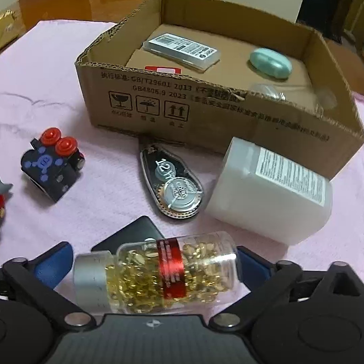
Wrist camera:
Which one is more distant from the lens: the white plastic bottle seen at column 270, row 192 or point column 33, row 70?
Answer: Point column 33, row 70
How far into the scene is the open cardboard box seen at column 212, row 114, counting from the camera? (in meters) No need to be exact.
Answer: 0.20 m
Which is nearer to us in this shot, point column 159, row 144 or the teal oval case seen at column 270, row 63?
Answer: Point column 159, row 144
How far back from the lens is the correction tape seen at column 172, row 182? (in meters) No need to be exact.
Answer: 0.21 m
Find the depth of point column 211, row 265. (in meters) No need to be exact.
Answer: 0.12 m
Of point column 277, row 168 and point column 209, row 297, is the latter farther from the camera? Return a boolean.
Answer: False
